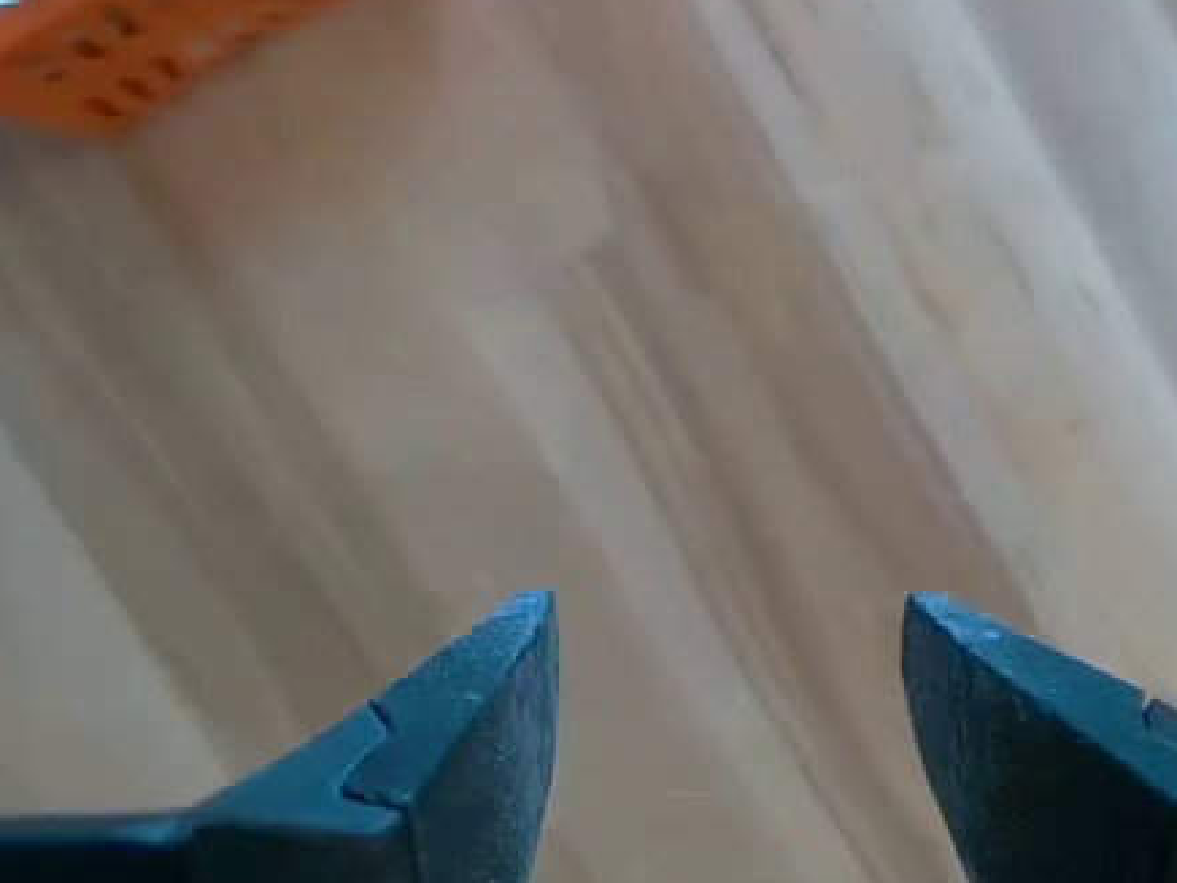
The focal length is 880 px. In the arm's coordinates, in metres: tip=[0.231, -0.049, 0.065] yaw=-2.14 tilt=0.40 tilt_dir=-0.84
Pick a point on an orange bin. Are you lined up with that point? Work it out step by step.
Orange bin: at (66, 63)
Where the gripper would land: (667, 571)
Gap right in the picture ≈ -0.102 m
Gap up in the picture ≈ 0.083 m
Picture right, in the arm's axes = (cos(yaw), sin(yaw)) = (cos(-2.14), sin(-2.14)) = (-0.539, -0.842)
Picture up, in the arm's axes = (-sin(yaw), cos(yaw)) = (0.842, -0.539)
Move = gap right * picture right + gap up * picture up = -0.102 * (-0.539, -0.842) + 0.083 * (0.842, -0.539) = (0.125, 0.041) m
Target = tip + move = (0.231, -0.049) + (0.125, 0.041) = (0.356, -0.008) m
Length of the move = sqrt(0.125^2 + 0.041^2) = 0.132 m
Lined up (within 0.02 m)? 0.132 >= 0.02, so no
